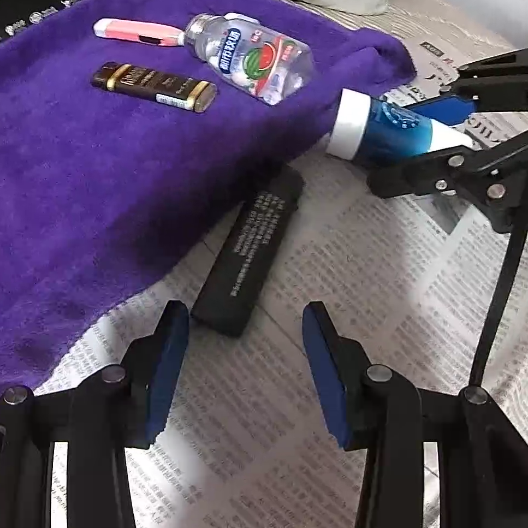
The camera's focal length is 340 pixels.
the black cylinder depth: 13.0 cm
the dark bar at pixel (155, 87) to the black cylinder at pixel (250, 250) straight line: 11.3 cm
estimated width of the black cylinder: 2.0 cm
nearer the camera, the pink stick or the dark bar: The dark bar
